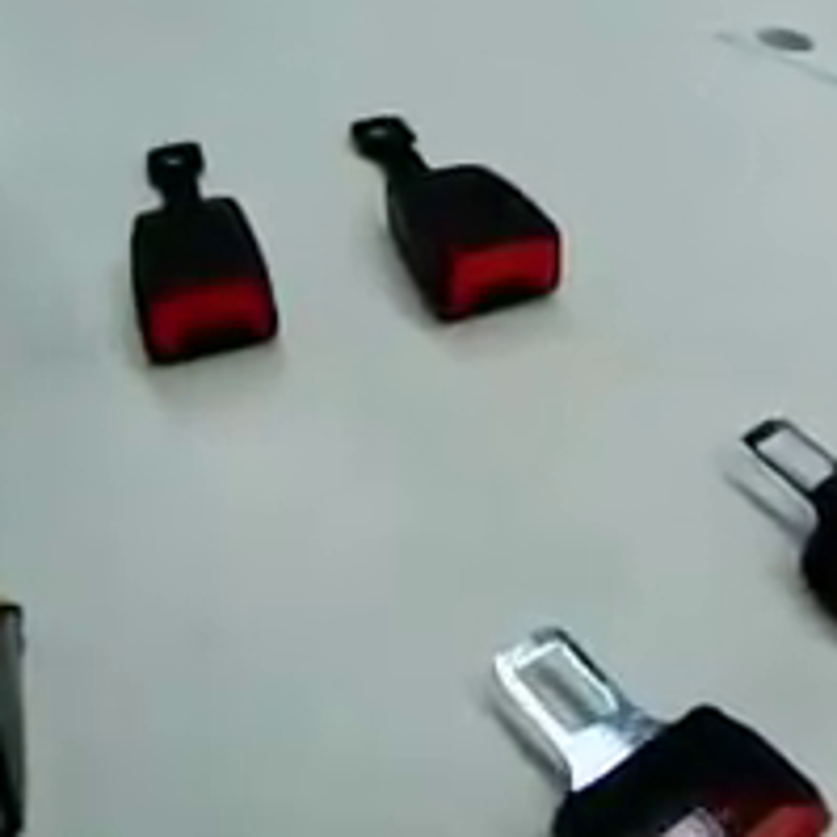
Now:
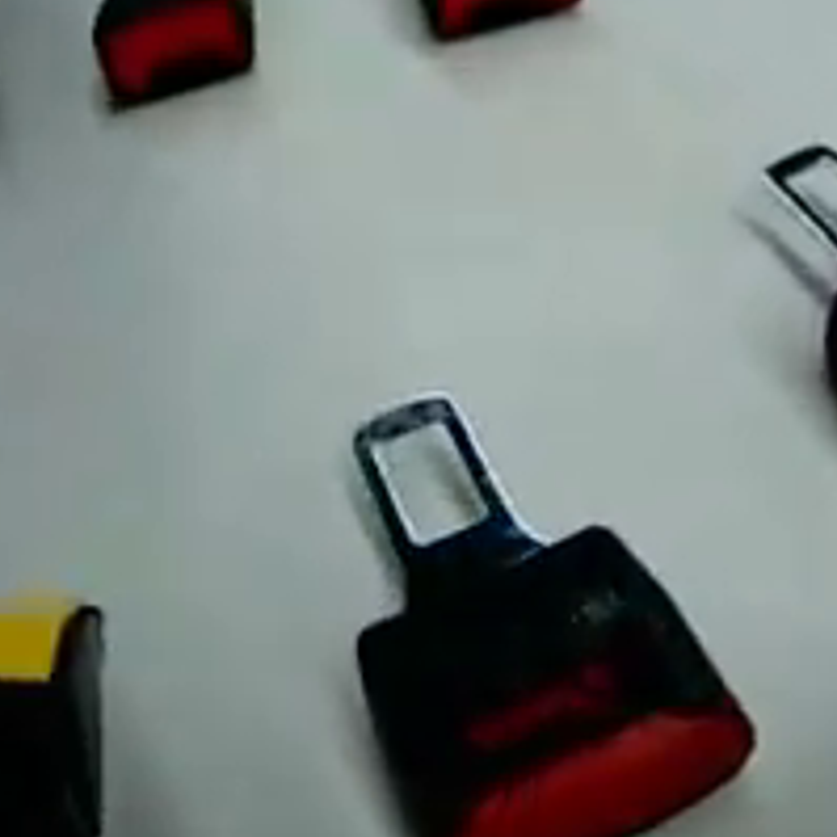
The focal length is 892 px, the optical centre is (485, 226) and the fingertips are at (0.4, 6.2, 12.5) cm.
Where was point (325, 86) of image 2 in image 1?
[349, 358]
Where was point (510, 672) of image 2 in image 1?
[658, 806]
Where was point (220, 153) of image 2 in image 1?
[271, 420]
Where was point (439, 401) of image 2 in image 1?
[553, 628]
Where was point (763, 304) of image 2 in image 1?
[754, 542]
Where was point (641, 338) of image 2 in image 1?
[670, 571]
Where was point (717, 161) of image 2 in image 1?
[691, 430]
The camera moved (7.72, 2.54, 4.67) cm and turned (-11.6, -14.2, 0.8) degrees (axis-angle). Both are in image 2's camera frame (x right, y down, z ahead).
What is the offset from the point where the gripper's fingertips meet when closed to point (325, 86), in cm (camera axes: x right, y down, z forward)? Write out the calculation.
Same point in image 1: (349, 358)
Lens distortion: small
Corrected for the turn = (349, 358) rotated by (11.6, 14.2, -0.8) degrees = (573, 176)
Shift in x = 573 - 325 = 248 px
Pixels from centre = 573 - 485 = 88 px
Depth = (focal length * move right - pixels from centre * move ahead) / shift = (892 * 7.72 - 88 * 4.67) / 248 = (6886.24 - 410.96) / 248 = 6475.28 / 248 = 26.1 cm
Right of the camera ≈ -4.8 cm
Down from the camera ≈ -4.2 cm
From the fingertips = (right, down, depth) - fingertips = (-4.8, -4.2, 26.1) - (0.4, 6.2, 12.5) = (-5.2, -10.4, 13.6) cm
Between the fingers? no
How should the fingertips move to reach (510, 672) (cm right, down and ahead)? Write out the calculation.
Same point in image 1: (658, 806)
Lens distortion: too large to triangulate
Estimated depth ≈ 11.2 cm
Right of the camera ≈ 0.4 cm
Down from the camera ≈ 6.1 cm
From the fingertips = (right, down, depth) - fingertips = (0.4, 6.1, 11.2) - (0.4, 6.2, 12.5) = (0.0, -0.1, -1.3) cm
Between the fingers? yes
